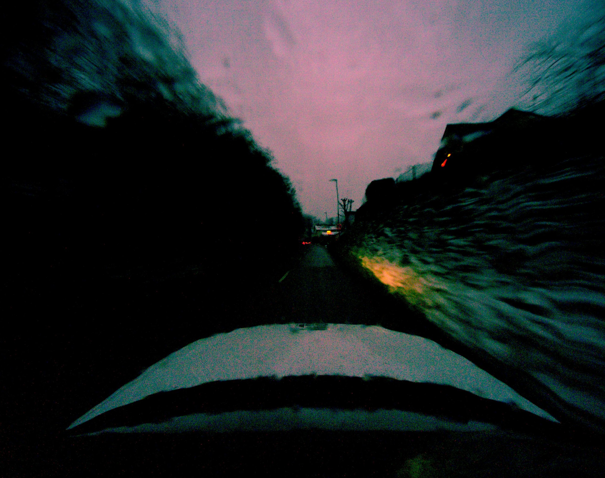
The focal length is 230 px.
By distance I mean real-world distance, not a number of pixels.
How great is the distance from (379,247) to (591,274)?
584 centimetres

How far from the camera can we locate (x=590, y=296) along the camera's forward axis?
2318 millimetres

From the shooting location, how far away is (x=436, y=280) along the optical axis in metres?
4.36

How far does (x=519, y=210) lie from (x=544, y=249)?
1189 millimetres

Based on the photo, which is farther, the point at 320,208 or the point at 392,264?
the point at 320,208

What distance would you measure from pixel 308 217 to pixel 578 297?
3775cm

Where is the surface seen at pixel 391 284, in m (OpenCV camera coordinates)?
(2.05, 1.13, 5.49)

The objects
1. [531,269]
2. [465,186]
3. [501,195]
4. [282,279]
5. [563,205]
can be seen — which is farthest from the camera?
[282,279]

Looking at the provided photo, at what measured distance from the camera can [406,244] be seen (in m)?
6.68

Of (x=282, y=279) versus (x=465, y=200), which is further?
(x=282, y=279)

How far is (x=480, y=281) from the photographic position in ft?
11.7

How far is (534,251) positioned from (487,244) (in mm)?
791

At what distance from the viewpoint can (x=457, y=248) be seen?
15.4ft

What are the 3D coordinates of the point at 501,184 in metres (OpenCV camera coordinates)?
(4.25, -1.15, 4.95)

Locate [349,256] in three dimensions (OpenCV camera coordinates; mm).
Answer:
(2157, 937, 11325)

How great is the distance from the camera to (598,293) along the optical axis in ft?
7.57

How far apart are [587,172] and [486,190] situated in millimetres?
1808

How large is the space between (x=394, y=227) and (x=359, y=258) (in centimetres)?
182

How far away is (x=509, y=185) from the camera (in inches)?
184

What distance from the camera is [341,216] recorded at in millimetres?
23594

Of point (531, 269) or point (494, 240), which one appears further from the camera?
point (494, 240)

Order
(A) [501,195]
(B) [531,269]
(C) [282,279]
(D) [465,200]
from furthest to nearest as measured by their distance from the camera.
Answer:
(C) [282,279]
(D) [465,200]
(A) [501,195]
(B) [531,269]

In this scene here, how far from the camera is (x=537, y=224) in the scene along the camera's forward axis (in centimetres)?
352
